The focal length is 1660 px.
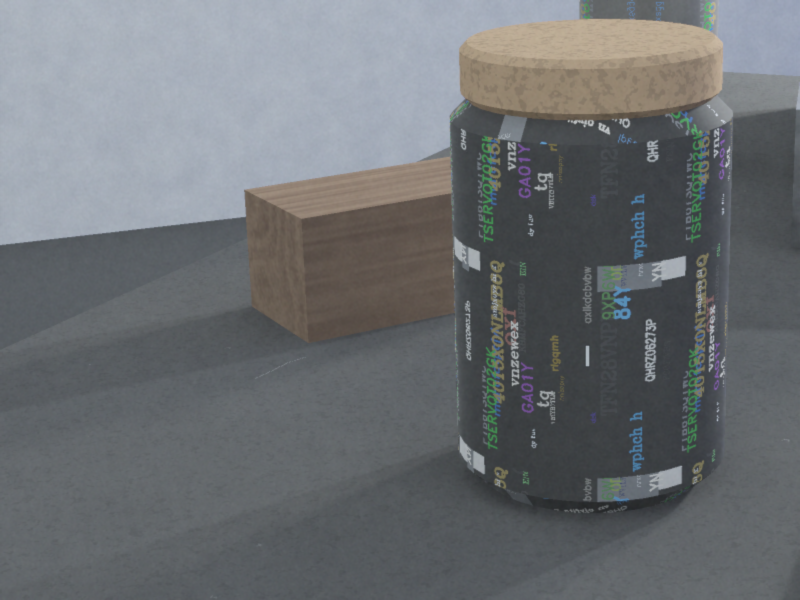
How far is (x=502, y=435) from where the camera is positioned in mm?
440

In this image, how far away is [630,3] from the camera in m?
0.773

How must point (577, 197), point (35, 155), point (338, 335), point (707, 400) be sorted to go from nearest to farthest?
point (577, 197) → point (707, 400) → point (338, 335) → point (35, 155)

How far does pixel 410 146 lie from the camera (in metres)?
4.383

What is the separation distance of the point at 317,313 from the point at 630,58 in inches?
8.01

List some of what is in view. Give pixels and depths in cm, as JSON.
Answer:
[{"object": "jar", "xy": [591, 260], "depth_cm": 41.4}]

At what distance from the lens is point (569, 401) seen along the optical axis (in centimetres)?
42.6

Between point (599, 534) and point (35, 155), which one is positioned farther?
point (35, 155)

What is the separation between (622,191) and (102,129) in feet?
12.525

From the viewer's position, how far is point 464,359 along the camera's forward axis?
44.9cm

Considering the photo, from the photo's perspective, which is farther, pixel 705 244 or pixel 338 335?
pixel 338 335

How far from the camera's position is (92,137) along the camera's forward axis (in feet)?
13.517

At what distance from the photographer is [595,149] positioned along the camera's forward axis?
0.405 m

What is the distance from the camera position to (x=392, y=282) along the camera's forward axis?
589 millimetres

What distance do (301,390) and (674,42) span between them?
17.9cm

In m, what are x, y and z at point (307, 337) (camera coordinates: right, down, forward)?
(-0.032, 0.013, 0.579)

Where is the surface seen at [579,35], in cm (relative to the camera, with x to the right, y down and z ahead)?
(4.7, -7.0, 43.8)

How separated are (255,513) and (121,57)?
375.1cm
